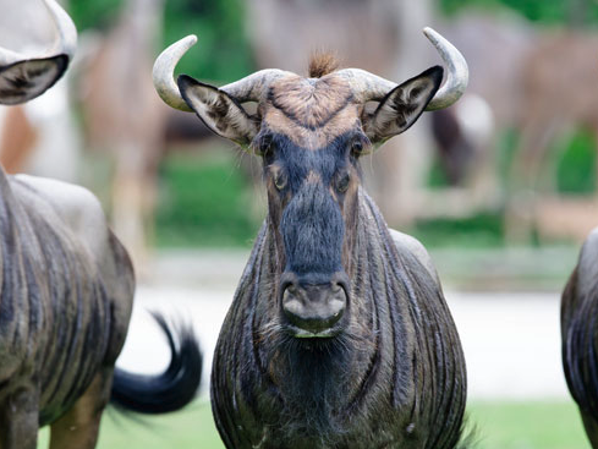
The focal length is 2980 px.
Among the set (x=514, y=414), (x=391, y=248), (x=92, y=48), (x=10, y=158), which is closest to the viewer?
(x=391, y=248)

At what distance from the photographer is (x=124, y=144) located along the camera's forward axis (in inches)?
1670

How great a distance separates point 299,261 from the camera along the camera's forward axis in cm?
1191

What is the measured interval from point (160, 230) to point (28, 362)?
37.0 m

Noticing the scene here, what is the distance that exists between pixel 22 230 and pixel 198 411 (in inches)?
528

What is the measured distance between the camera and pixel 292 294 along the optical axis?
11.8m

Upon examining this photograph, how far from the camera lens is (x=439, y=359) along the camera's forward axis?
547 inches

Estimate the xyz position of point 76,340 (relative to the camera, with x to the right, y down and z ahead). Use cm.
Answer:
(-118, 62, 1587)

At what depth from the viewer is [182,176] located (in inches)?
2551

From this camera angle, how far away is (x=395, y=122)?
13.0m

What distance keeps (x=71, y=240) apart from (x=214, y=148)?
32.4 m

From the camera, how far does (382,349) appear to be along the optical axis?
12948 mm

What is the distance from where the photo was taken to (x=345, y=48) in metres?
46.9

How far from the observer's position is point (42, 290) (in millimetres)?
15146

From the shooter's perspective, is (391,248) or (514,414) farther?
(514,414)

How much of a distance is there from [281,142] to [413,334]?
144cm

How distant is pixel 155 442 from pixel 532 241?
22.0m

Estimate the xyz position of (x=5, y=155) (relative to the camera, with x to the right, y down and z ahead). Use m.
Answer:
(-3.32, -0.77, 33.73)

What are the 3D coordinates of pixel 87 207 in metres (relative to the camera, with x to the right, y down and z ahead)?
(-1.23, -0.10, 17.34)

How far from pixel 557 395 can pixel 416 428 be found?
50.7 feet

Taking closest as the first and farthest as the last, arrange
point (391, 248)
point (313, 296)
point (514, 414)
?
point (313, 296)
point (391, 248)
point (514, 414)

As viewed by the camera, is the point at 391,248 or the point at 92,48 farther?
the point at 92,48

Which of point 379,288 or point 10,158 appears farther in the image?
point 10,158
